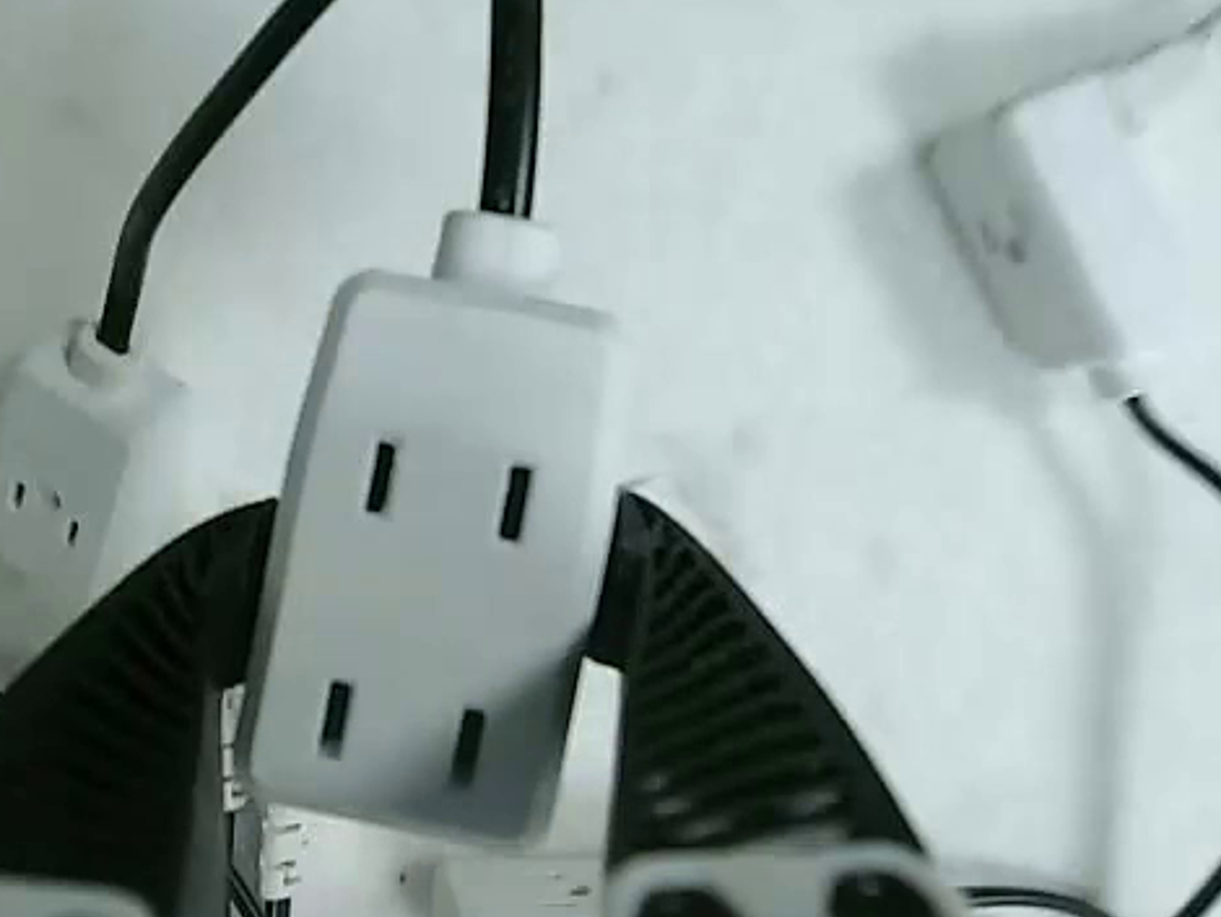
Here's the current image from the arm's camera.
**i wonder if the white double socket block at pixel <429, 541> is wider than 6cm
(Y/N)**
N.

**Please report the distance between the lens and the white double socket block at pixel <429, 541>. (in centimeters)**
Roughly 11.5cm.

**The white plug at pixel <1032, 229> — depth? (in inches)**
About 8.3in.

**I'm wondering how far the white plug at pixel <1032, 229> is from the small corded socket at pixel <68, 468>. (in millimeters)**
~180mm

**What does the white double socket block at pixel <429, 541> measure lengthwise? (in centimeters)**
Approximately 6.2cm.

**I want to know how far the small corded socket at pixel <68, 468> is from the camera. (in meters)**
Roughly 0.214m from the viewpoint.

